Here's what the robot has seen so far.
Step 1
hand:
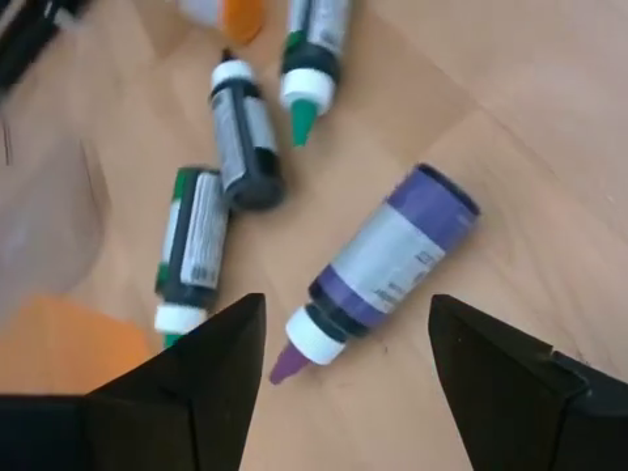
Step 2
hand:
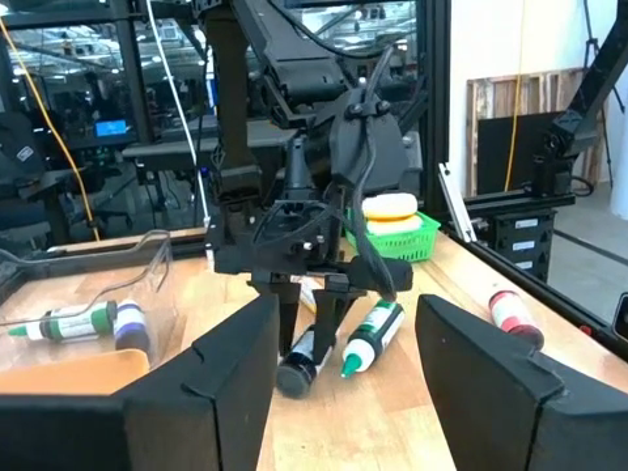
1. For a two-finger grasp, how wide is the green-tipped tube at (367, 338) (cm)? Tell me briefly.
Probably around 3.4 cm.
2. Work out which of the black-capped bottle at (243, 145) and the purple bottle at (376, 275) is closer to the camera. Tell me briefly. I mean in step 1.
The closer one is the purple bottle.
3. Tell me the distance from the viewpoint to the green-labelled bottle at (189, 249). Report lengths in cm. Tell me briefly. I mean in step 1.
Around 23.6 cm.
